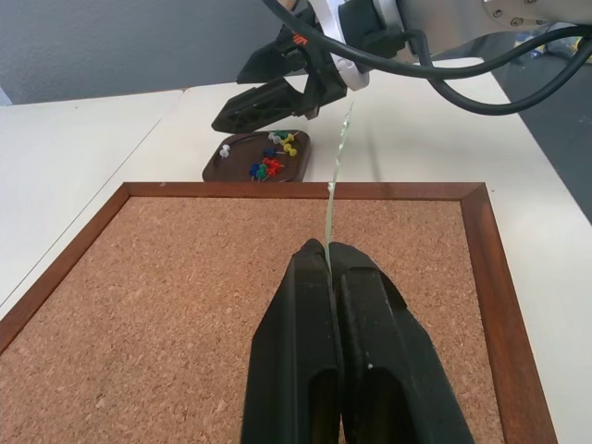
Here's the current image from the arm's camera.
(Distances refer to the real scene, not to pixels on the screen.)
Query: Distance of point (420, 340) relative to point (164, 298)? Reply in plain English.
Result: The distance of point (164, 298) from point (420, 340) is about 187 mm.
Query: From this vantage point, how far off is point (138, 394)? Reply in plain English.
Result: The camera is separated from point (138, 394) by 175 mm.
Query: Determine whether point (114, 394) is positioned at a distance of less than 100 mm from the camera. (yes/no)
Result: No.
